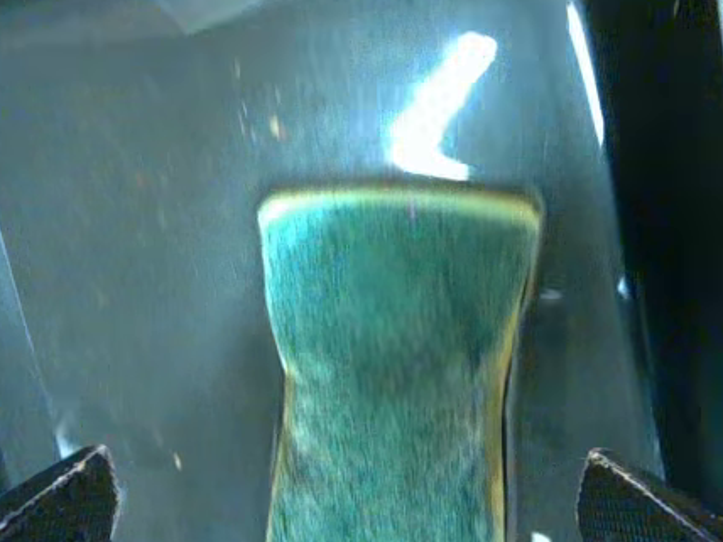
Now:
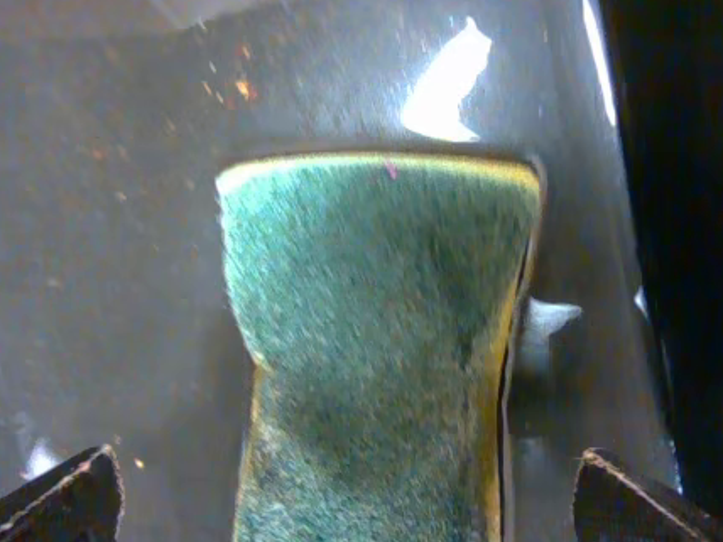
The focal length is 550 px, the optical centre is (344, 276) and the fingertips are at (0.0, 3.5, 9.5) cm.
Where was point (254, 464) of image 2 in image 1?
[287, 464]
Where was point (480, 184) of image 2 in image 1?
[488, 223]
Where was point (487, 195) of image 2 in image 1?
[494, 232]
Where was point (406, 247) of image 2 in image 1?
[424, 277]
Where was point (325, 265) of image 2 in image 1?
[353, 293]
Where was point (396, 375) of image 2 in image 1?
[414, 386]
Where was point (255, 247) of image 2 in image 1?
[292, 275]
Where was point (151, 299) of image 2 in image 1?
[189, 314]
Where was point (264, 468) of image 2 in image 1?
[296, 467]
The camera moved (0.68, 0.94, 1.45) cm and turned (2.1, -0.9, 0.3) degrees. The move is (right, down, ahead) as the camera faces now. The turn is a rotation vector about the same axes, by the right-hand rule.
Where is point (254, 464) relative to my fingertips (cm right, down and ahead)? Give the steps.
In image 1: (287, 464)
Lens distortion: small
Corrected for the turn = (287, 464) rotated by (-2.1, 0.9, -0.3) degrees = (296, 487)
Disparity in x = 296 - 254 = 42 px
Pixels from centre = 296 - 344 = -48 px
Depth = (focal length · move right - pixels from centre · move ahead) / disparity = (550 · 0.68 - (-48) · 1.45) / 42 = (374 - (-69.6)) / 42 = 443.6 / 42 = 10.6 cm
Right of the camera = (x - centre x) · depth / focal length = (254 - 344) · 10.6 / 550 = -1.7 cm
Down from the camera = (y - centre y) · depth / focal length = (464 - 276) · 10.6 / 550 = 3.6 cm
From the fingertips = (right, down, depth) - fingertips = (-1.7, 3.6, 10.6) - (0.0, 3.5, 9.5) = (-1.7, 0.1, 1.1) cm
Between the fingers? maybe
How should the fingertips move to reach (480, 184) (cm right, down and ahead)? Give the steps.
In image 1: (488, 223)
Lens distortion: small
Corrected for the turn = (488, 223) rotated by (-2.1, 0.9, -0.3) degrees = (497, 242)
Disparity in y = 242 - 184 = 58 px
Pixels from centre = 242 - 276 = -34 px
Depth = (focal length · move down - pixels from centre · move ahead) / disparity = (550 · 0.94 - (-34) · 1.45) / 58 = (517 - (-49.3)) / 58 = 566.3 / 58 = 9.8 cm
Right of the camera = (x - centre x) · depth / focal length = (480 - 344) · 9.8 / 550 = 2.4 cm
Down from the camera = (y - centre y) · depth / focal length = (184 - 276) · 9.8 / 550 = -1.6 cm
From the fingertips = (right, down, depth) - fingertips = (2.4, -1.6, 9.8) - (0.0, 3.5, 9.5) = (2.4, -5.1, 0.3) cm
Between the fingers? no
